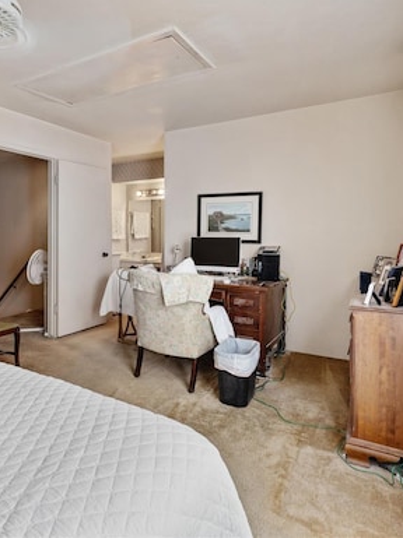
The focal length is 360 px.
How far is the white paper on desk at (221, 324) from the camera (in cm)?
276.9
